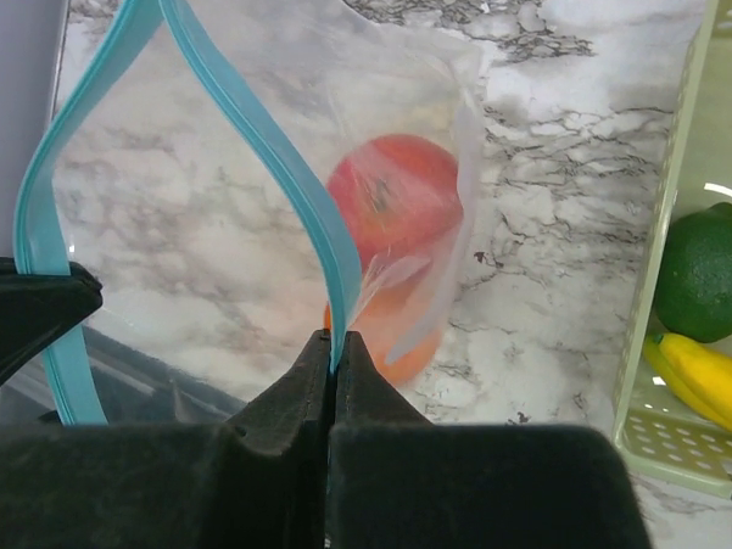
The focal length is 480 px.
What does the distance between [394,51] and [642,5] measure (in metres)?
0.185

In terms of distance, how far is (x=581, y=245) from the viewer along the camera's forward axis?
1.199ft

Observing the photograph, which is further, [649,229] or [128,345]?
[128,345]

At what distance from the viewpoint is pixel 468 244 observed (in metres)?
0.395

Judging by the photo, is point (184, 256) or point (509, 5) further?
point (184, 256)

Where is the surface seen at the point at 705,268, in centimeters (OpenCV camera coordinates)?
(20.5, -0.4, 28.7)

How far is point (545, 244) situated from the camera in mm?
375

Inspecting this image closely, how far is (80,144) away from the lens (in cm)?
54.0

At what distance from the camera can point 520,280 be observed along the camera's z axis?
383 millimetres

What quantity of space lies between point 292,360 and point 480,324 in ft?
0.599

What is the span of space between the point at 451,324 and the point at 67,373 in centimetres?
30.4

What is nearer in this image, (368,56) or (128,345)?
(368,56)

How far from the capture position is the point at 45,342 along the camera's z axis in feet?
0.485

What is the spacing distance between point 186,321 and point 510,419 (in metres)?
0.336

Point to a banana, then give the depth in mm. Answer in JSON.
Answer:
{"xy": [698, 374], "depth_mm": 289}

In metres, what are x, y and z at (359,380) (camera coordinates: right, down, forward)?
(-0.001, 0.022, 0.099)

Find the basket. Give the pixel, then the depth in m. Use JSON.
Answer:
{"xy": [686, 453], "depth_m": 0.296}

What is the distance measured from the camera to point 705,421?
340 mm

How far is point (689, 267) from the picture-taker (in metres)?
0.291
